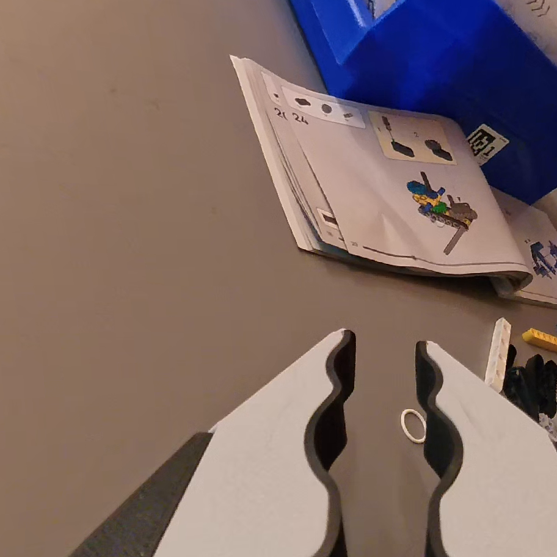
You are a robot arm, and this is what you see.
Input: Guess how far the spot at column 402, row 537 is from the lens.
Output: 163 mm.
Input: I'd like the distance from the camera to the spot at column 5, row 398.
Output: 137 mm.
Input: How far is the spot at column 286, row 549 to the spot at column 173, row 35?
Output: 267 mm.
